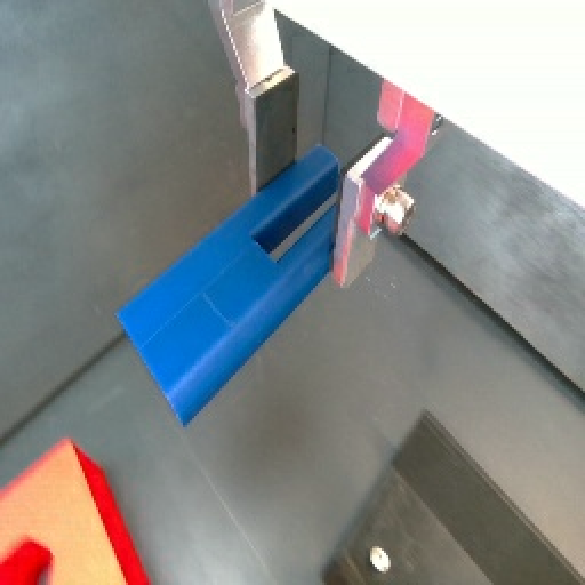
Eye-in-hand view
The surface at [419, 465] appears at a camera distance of 9.9 inches.
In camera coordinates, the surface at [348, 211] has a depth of 4.5 inches.
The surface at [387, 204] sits 4.4 inches from the camera.
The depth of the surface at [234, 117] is 13.3 inches.
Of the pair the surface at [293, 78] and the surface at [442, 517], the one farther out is the surface at [442, 517].
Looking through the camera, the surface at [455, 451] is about 9.4 inches away.
